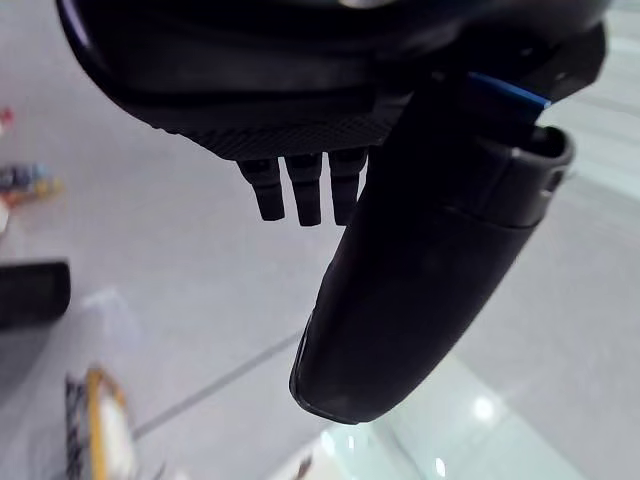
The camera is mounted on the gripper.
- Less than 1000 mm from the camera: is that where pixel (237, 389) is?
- yes
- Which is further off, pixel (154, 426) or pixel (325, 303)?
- Pixel (154, 426) is the more distant one.
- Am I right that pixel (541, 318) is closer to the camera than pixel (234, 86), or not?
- no
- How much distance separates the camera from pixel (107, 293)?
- Roughly 657 mm.
